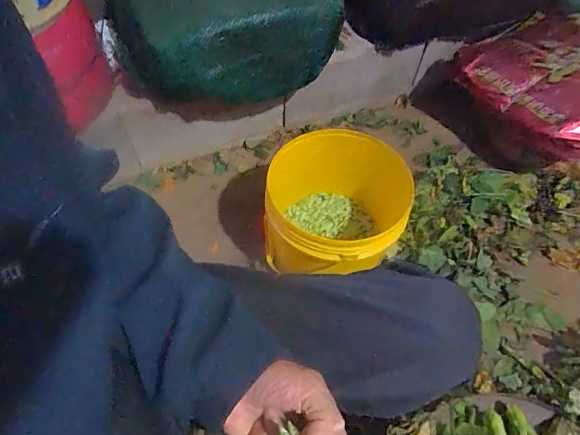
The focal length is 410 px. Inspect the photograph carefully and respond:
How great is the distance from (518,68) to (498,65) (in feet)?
0.147

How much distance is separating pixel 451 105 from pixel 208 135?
0.658 meters

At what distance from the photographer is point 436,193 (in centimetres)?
102.2

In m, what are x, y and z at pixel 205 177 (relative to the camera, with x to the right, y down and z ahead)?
(-0.232, -0.110, 1.115)

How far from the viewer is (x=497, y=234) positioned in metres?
0.958

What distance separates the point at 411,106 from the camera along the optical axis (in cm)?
117.4

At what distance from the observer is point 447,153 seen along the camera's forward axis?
1151 millimetres

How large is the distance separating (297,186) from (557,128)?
594 mm

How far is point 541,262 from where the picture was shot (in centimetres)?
94.1

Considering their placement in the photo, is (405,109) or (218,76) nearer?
(218,76)

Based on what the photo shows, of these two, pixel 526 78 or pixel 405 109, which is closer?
pixel 526 78

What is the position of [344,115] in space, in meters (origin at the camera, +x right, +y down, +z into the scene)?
(0.158, -0.298, 1.210)

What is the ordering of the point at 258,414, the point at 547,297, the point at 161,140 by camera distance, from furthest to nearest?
the point at 161,140, the point at 547,297, the point at 258,414

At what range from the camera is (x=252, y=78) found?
39.64 inches

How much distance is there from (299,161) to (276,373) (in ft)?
1.976

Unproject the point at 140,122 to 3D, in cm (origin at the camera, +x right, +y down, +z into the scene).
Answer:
(-39.6, -25.2, 107.2)

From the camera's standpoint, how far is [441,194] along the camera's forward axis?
3.350 feet

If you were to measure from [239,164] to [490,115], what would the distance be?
651mm

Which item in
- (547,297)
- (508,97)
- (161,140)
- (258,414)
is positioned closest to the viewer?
(258,414)

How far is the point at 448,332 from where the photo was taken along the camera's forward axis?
0.385 m

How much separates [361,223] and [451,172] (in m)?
0.299

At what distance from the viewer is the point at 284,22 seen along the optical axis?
0.810m
